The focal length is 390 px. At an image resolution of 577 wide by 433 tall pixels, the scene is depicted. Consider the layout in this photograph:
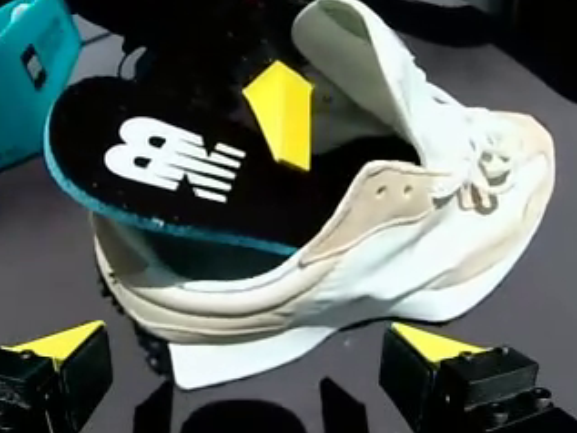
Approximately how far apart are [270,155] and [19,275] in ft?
0.835

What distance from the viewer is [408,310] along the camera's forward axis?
198 millimetres

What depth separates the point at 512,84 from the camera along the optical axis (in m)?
0.347

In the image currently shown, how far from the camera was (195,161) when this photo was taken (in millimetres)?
122

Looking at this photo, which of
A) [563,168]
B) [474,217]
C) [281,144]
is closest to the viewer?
[281,144]

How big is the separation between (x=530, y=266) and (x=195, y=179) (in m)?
0.222

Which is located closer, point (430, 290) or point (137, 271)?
point (137, 271)

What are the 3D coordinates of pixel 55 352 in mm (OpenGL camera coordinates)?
(-53, -33, -74)

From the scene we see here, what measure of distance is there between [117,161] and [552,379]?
243 mm

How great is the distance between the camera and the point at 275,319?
0.158 meters

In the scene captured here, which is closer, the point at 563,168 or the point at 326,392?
the point at 326,392

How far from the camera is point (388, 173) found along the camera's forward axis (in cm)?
14.0

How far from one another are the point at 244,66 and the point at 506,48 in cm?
40.7

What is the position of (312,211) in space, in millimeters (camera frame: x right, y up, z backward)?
(10, 2, -155)

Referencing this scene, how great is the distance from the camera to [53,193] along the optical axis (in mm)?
325

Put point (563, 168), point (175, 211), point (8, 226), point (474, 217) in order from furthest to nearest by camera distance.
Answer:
point (8, 226) → point (563, 168) → point (474, 217) → point (175, 211)

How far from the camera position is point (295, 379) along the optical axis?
0.654 ft

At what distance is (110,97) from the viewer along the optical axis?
0.359ft

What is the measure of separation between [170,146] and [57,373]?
0.253 feet

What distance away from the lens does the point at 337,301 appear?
0.525 feet

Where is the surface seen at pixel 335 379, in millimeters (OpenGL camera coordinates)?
(27, -89, -197)

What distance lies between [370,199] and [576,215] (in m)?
0.215
